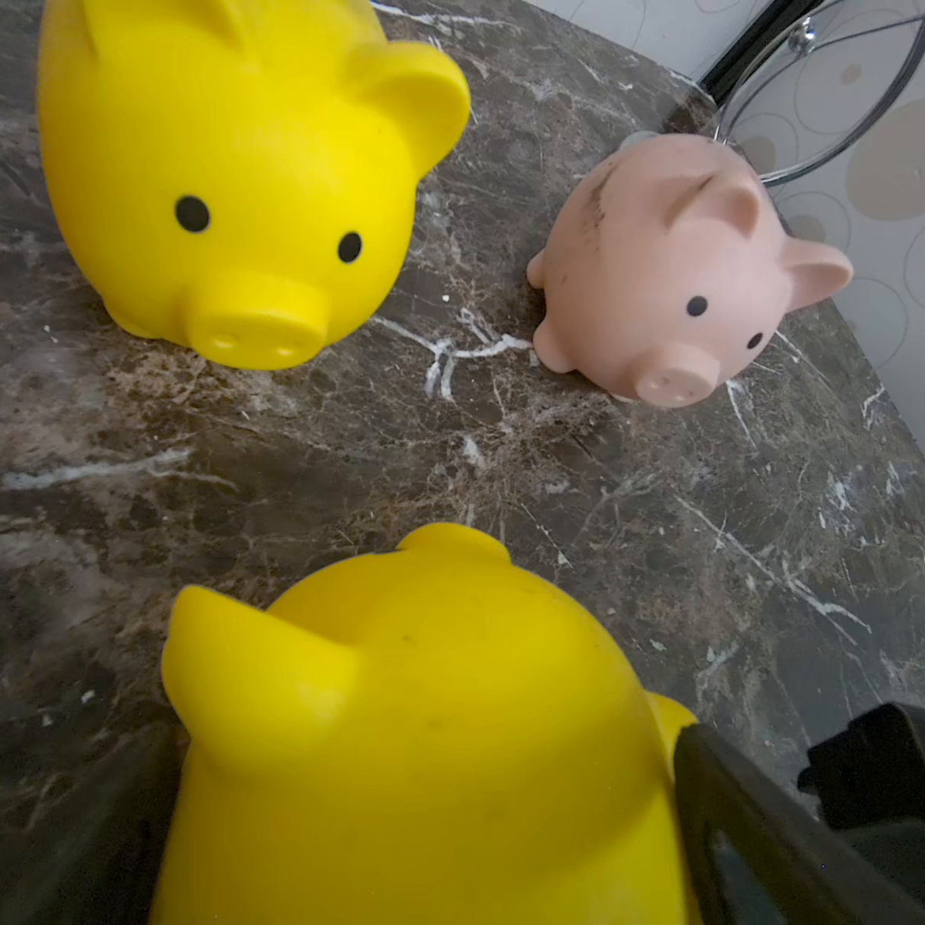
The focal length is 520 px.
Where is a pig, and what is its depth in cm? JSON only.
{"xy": [246, 132], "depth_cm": 11.0}
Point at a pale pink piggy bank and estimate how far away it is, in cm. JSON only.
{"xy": [672, 271], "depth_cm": 20.4}
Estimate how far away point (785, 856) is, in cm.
6.8
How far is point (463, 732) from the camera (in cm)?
7.7
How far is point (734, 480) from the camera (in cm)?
31.8
